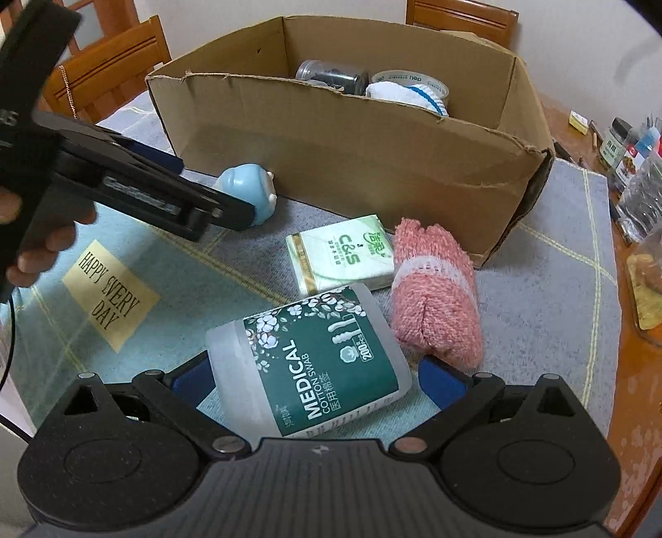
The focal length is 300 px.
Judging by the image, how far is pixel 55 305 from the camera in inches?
7.85

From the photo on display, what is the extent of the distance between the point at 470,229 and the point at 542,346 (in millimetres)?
95

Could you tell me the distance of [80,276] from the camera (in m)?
0.214

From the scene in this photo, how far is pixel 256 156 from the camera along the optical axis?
207 millimetres

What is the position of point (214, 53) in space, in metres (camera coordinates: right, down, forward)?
(-0.105, -0.230, 0.230)

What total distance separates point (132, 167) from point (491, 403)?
16.0 cm

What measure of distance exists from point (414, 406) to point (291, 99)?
0.182m

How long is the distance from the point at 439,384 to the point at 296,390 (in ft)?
0.188

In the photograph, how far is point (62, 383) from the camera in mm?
164

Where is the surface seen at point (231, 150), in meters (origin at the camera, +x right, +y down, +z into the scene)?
(-0.067, -0.102, 0.213)

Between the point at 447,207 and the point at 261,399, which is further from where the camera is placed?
the point at 447,207

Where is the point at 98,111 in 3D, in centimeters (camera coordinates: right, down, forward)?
(-60.3, -47.2, 57.8)

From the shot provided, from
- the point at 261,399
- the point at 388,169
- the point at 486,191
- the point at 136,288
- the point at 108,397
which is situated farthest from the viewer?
the point at 136,288

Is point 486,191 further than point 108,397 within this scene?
Yes

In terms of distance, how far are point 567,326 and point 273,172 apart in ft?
0.810

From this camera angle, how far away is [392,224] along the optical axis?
0.672 feet

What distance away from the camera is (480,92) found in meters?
0.256

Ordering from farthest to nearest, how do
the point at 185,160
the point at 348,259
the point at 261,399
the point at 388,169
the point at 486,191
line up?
1. the point at 185,160
2. the point at 348,259
3. the point at 388,169
4. the point at 486,191
5. the point at 261,399

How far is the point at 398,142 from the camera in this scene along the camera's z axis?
14.3 cm

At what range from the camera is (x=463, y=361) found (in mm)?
128

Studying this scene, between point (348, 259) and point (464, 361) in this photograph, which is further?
point (348, 259)

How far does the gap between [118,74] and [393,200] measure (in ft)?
2.845

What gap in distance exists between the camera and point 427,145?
0.449 ft
